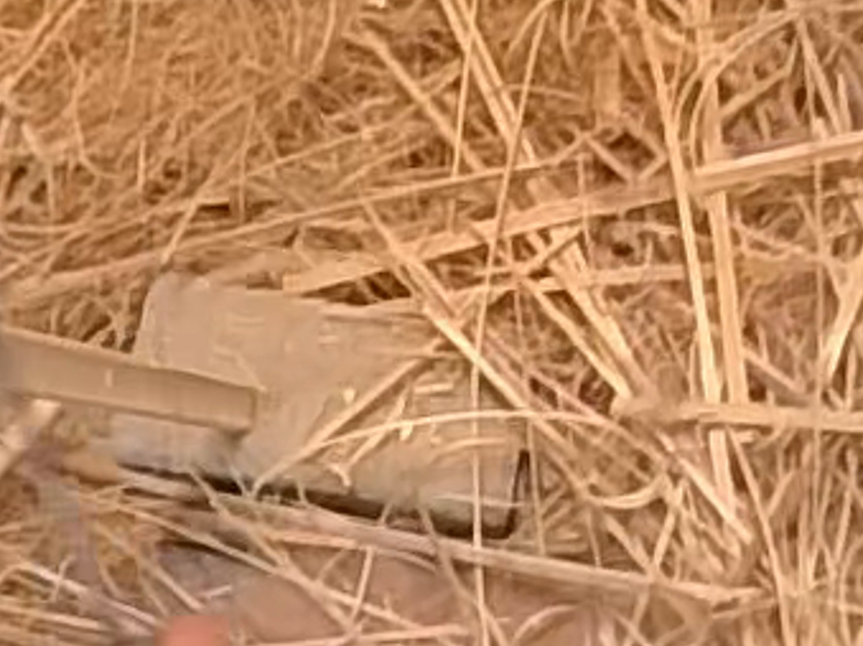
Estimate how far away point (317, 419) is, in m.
0.734
